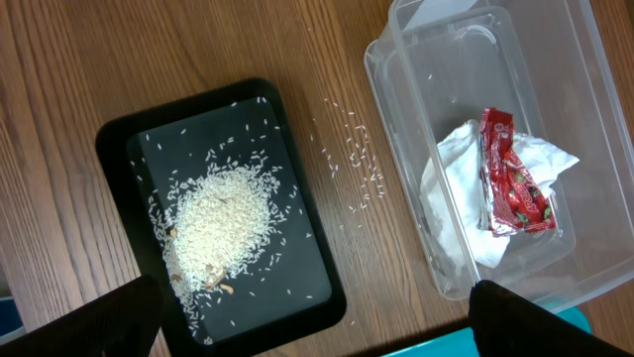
**Estimate the straight-line distance from the gripper tips to the red wrapper. (Unit: inches) Round it. Leave out the unit.**
12

**Compute the left/right, up/down and forward/back components of the move to the black tray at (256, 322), in the hand frame. (Unit: inches) Round it. Leave out the unit. Positive means right and down and forward.**
(-3, 9, 7)

**How far is the white napkin at (545, 159) beyond where the jaws currently end, along the gripper axis, in inches? Round it. Leave out the unit.**
10

**What's the horizontal offset of the white napkin at (545, 159) from the tool tip in this view, in inches? Round it. Leave out the unit. Count right as positive.**
10

